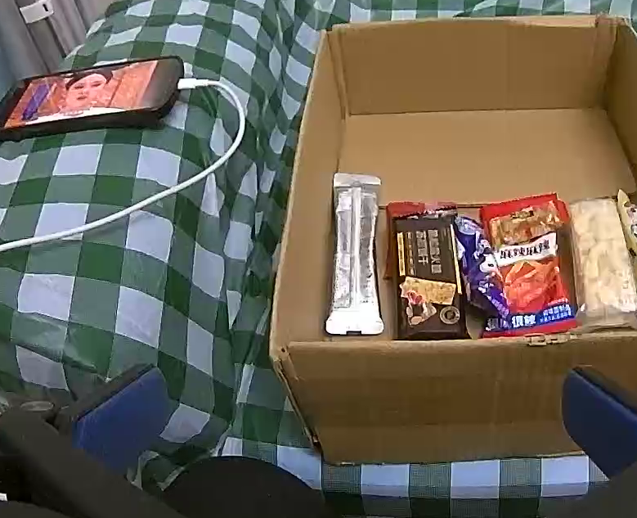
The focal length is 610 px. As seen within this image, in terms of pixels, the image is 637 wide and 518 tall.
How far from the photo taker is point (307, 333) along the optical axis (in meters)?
0.37

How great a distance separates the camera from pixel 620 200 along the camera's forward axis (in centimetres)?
42.9

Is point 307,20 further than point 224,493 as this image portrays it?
Yes

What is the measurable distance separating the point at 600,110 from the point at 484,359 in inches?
14.28

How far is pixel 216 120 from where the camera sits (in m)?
0.47

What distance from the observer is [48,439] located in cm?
8.5

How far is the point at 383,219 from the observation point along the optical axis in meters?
0.49

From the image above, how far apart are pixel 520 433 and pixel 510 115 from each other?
1.068ft

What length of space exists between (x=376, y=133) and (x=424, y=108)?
0.187ft

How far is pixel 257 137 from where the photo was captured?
524mm

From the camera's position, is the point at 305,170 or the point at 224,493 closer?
the point at 224,493

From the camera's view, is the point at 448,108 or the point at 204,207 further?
the point at 448,108

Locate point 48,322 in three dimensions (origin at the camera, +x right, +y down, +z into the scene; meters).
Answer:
(-0.152, 0.037, 0.318)

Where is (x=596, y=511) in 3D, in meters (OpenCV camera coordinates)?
(0.033, 0.032, 0.065)

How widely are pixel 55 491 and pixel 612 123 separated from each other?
1.855 feet

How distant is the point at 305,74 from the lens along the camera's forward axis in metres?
0.69

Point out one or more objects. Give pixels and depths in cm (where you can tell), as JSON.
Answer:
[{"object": "cardboard box", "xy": [518, 397], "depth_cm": 31.7}, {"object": "white cable", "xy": [100, 222]}]

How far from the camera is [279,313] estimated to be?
1.067ft
